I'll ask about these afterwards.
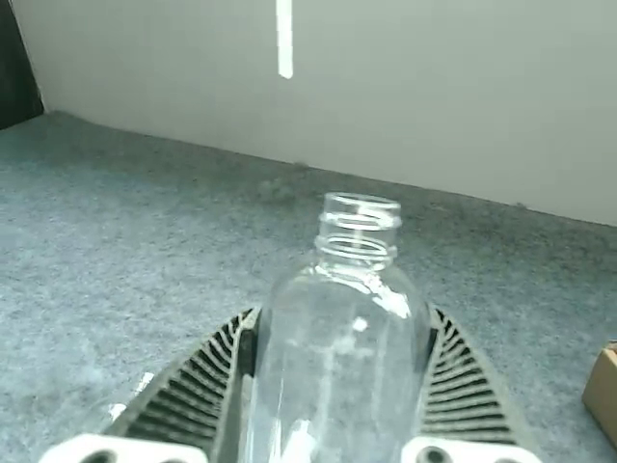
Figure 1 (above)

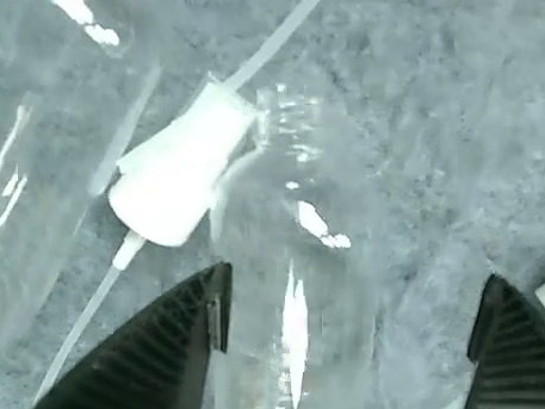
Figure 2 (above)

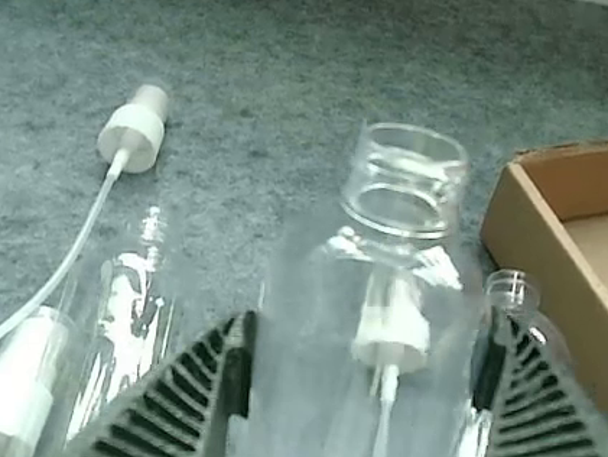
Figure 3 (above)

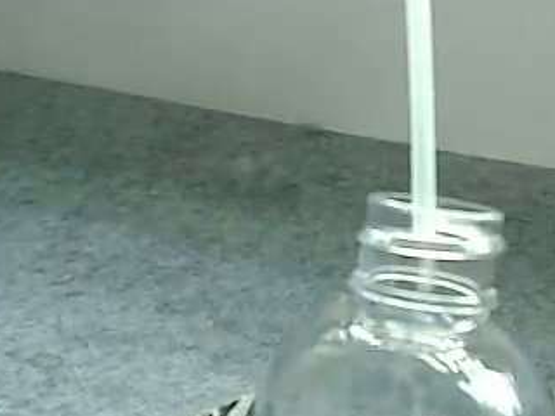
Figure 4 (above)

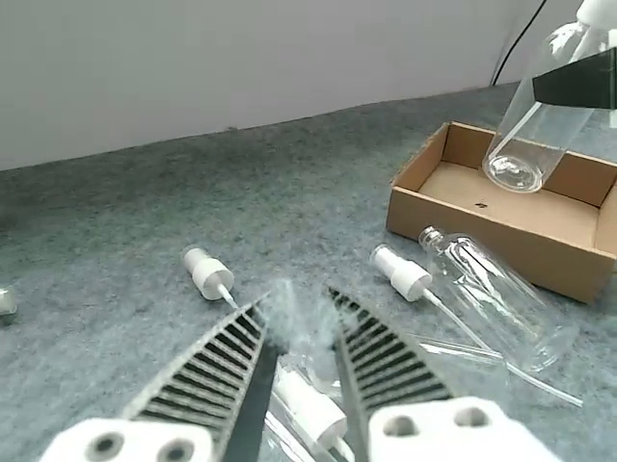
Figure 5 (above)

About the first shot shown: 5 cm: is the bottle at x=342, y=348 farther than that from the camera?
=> yes
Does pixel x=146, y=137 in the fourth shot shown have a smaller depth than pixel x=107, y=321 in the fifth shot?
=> no
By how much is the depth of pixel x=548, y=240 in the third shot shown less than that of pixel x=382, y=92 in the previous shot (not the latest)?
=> 28.0 cm
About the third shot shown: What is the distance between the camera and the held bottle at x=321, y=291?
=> about 12.3 cm
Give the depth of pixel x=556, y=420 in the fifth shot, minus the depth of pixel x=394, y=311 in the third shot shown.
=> 10.6 cm
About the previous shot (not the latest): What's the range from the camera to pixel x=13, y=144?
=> about 53.0 cm
